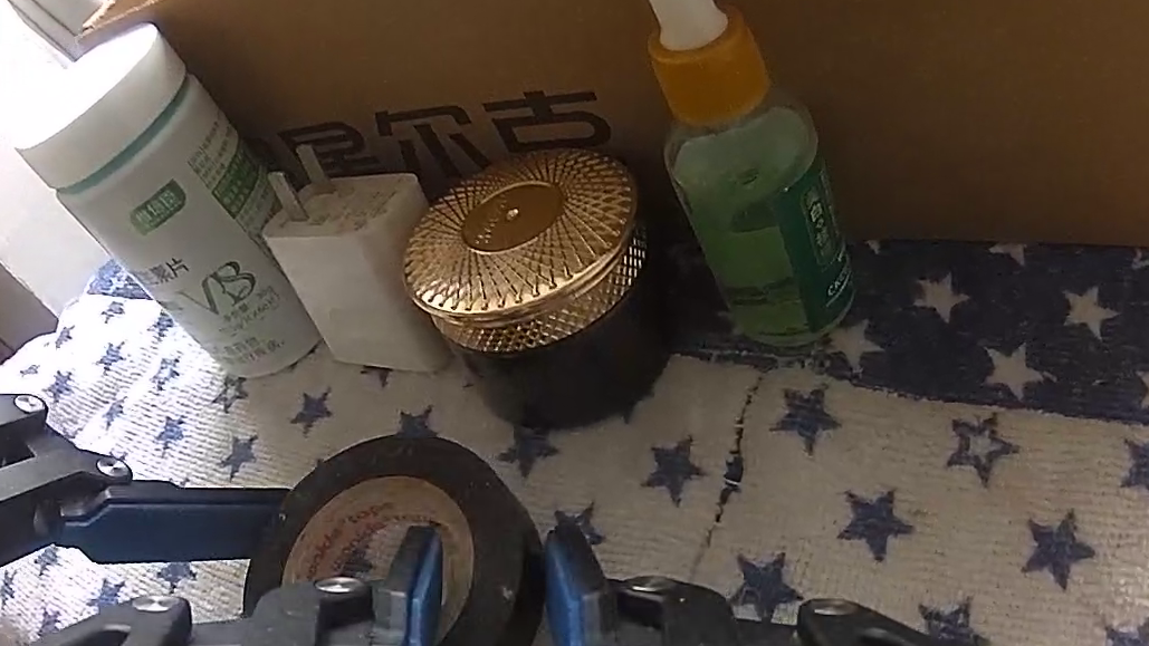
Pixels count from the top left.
To place the gold round lid at the white bottle located at [137, 150], the robot would have to move it horizontally to the left in the image.
from the camera's view, the green dropper bottle located at [745, 164] is, relative to the white bottle located at [137, 150], on the right.
